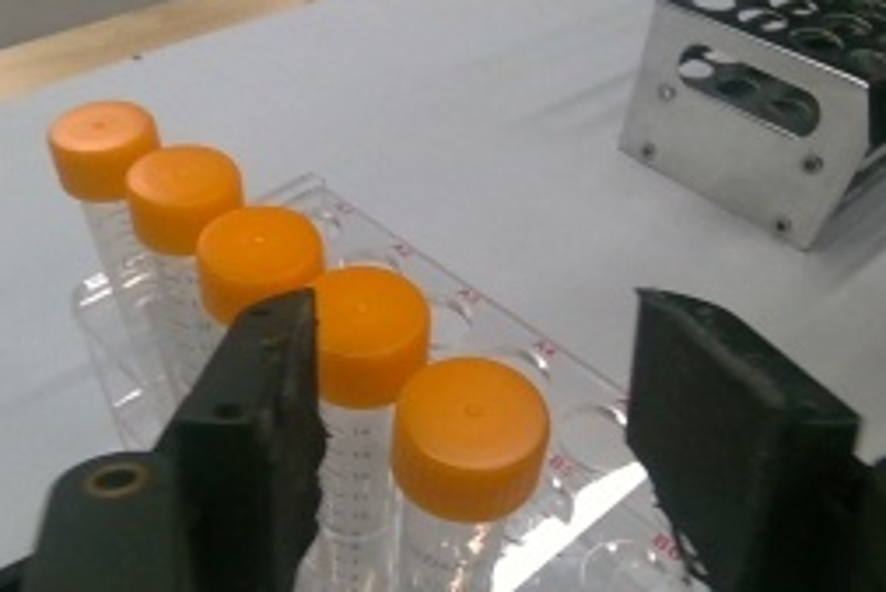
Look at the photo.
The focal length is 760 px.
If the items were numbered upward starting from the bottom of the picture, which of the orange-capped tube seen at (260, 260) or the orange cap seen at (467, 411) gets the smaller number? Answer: the orange cap
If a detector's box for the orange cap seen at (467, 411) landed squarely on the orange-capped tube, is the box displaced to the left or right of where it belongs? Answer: left
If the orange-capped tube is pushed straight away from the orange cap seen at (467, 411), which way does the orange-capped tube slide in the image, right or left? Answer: left
